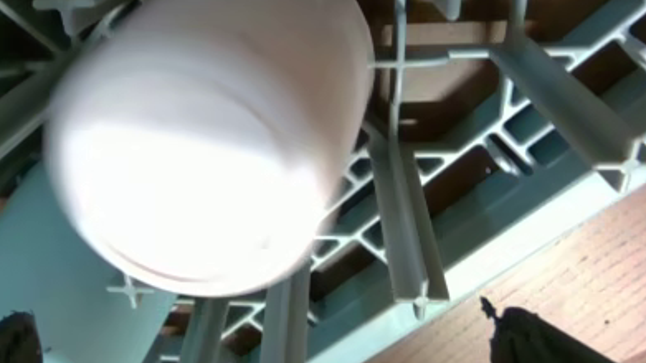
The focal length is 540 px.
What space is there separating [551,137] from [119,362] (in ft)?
0.55

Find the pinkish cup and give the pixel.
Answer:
(212, 114)

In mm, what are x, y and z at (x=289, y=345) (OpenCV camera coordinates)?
(-11, 52, 173)

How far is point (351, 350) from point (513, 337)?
0.508ft

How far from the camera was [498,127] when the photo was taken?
0.654 feet

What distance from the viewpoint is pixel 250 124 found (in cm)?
11.0

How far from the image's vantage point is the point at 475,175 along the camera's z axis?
0.23 m

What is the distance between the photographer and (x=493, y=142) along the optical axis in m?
0.20

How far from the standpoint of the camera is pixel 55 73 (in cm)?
16.5

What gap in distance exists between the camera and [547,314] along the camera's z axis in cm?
26.8

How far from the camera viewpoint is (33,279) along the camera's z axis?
14.9 centimetres

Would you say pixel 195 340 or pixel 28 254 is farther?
pixel 195 340

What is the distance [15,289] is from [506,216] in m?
0.17

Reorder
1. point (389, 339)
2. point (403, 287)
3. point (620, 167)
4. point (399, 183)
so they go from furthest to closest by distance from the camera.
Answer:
point (389, 339) → point (399, 183) → point (403, 287) → point (620, 167)

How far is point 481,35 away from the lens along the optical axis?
0.644 feet

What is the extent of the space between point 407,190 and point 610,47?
0.289 ft

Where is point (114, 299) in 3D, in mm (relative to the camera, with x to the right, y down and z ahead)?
(-64, 36, 160)

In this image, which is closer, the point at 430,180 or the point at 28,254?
the point at 28,254

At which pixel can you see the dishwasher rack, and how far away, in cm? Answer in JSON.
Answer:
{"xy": [526, 81], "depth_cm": 16.1}
